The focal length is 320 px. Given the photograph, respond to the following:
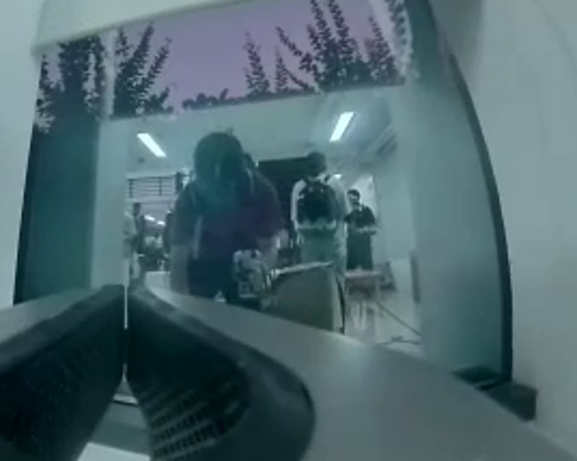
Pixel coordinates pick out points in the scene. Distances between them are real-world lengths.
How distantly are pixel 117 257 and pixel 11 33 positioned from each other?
21.60 inches

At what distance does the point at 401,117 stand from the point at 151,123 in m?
0.62

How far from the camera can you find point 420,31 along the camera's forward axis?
699 mm

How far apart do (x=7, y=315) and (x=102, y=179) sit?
736 mm

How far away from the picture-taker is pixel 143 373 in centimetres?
10.6

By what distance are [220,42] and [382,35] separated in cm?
40.7

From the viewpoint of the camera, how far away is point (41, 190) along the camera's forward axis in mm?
622

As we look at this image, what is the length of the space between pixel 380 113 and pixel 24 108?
79.6 cm

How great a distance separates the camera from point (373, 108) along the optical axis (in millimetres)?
823

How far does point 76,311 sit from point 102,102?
77.6 centimetres

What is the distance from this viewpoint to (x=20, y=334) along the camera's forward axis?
2.60 inches

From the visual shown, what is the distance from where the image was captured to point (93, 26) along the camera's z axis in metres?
0.39

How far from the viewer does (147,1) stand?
40.4 cm

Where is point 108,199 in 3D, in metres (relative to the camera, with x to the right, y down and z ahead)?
(-0.415, -0.058, 0.703)

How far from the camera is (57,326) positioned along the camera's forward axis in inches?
2.98

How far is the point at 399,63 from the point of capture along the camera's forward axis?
31.50 inches

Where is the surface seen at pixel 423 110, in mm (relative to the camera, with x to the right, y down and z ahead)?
(327, -253, 783)

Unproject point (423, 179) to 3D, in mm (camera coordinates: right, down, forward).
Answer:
(326, -106, 844)
